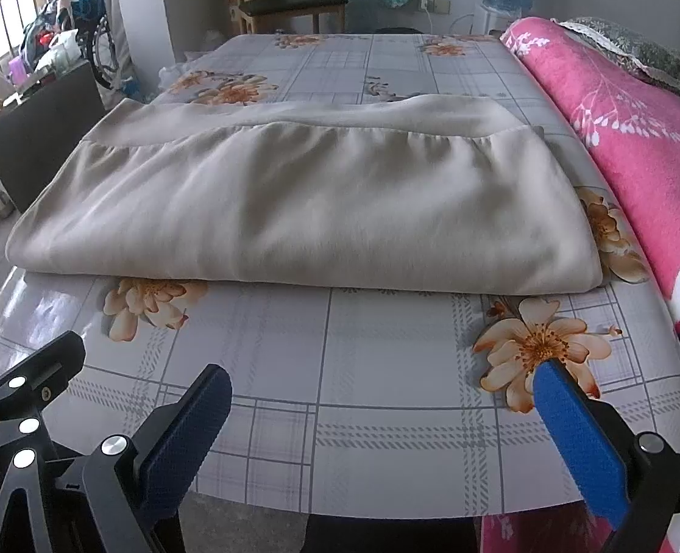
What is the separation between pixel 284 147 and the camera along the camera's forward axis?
0.27 meters

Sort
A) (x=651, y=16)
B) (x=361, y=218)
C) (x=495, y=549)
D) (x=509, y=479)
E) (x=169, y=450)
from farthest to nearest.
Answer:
1. (x=651, y=16)
2. (x=495, y=549)
3. (x=361, y=218)
4. (x=509, y=479)
5. (x=169, y=450)

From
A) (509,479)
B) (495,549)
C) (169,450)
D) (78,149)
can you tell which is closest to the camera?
(169,450)

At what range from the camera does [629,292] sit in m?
0.21

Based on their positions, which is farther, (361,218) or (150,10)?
(150,10)

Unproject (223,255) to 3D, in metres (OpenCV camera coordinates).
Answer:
(-0.073, -0.013, 0.229)

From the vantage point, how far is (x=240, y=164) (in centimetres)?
25.5

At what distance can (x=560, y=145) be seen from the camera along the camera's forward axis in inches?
13.23

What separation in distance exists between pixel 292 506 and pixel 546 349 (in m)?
0.18

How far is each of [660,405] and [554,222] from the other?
153mm

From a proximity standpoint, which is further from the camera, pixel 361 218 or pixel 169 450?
pixel 361 218

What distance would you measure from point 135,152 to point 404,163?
0.869ft

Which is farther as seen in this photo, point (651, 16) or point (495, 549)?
point (651, 16)

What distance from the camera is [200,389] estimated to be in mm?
92

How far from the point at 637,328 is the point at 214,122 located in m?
0.40

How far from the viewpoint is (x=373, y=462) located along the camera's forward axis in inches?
7.05

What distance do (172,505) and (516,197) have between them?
28.8 centimetres

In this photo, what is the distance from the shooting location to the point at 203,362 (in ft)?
0.72

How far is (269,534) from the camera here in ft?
1.94

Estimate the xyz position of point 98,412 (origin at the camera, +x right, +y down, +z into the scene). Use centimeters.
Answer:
(-16.0, 8.9, 19.7)

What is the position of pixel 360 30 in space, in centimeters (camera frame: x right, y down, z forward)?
(7.9, -132.1, 171.2)

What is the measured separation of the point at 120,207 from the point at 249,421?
0.19 metres

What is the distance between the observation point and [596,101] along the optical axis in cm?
38.7
